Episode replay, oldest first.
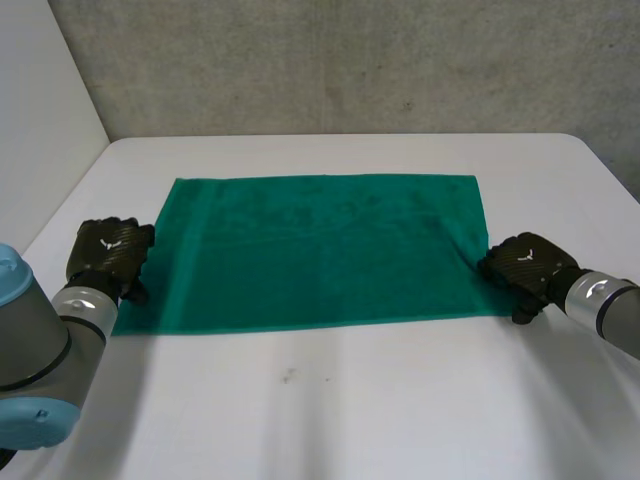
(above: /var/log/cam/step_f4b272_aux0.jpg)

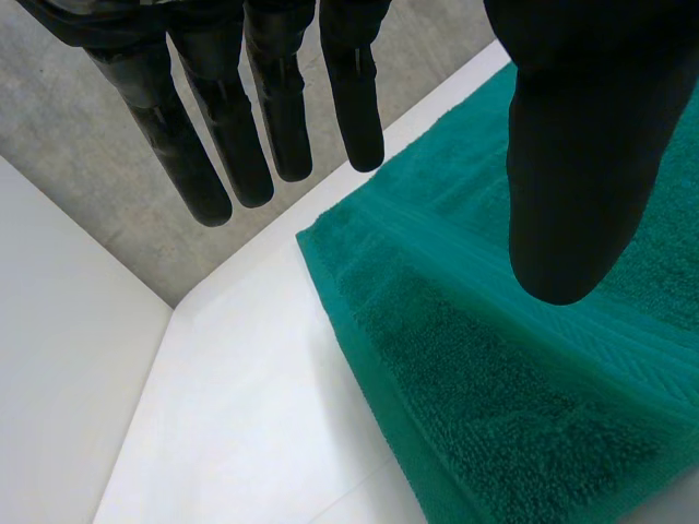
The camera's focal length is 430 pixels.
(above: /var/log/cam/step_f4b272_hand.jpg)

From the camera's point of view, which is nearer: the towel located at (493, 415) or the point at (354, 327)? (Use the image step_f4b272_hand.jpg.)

The towel located at (493, 415)

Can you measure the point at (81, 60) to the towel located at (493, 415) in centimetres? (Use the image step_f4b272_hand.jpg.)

Approximately 65.6 cm

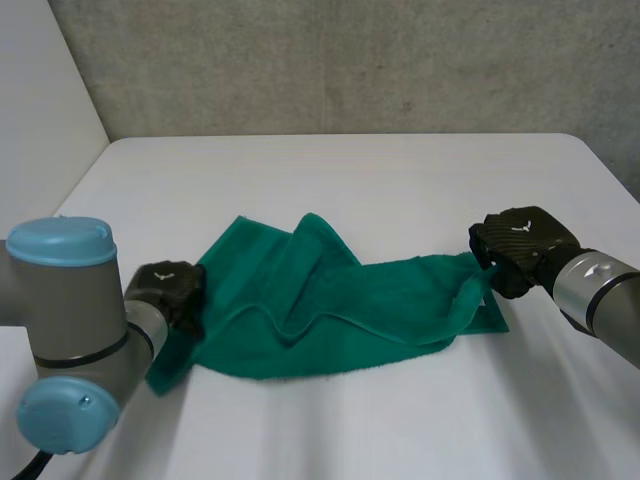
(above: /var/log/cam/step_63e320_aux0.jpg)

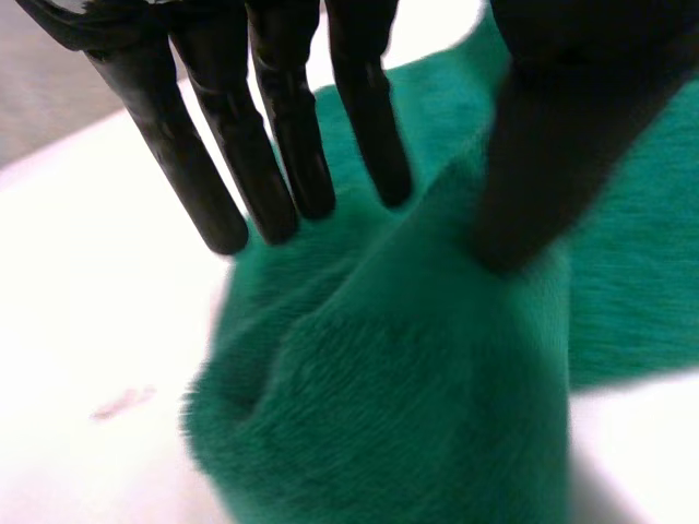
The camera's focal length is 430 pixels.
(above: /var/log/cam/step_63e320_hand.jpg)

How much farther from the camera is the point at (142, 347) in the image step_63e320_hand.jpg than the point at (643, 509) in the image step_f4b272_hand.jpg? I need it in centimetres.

7.8 cm

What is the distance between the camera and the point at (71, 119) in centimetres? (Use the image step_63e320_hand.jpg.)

Approximately 59.7 cm

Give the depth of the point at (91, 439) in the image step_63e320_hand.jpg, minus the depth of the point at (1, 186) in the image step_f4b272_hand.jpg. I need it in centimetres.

-36.3 cm

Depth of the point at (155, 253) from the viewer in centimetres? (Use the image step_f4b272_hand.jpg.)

Approximately 66.1 cm

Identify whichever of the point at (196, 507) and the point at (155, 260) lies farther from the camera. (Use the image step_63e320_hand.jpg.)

The point at (155, 260)

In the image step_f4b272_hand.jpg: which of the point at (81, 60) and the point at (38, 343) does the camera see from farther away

The point at (81, 60)

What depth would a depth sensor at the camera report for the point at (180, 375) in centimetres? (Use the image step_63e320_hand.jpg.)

Approximately 16.8 cm

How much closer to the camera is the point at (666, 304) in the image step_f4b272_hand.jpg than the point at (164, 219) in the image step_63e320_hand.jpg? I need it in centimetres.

13.6 cm

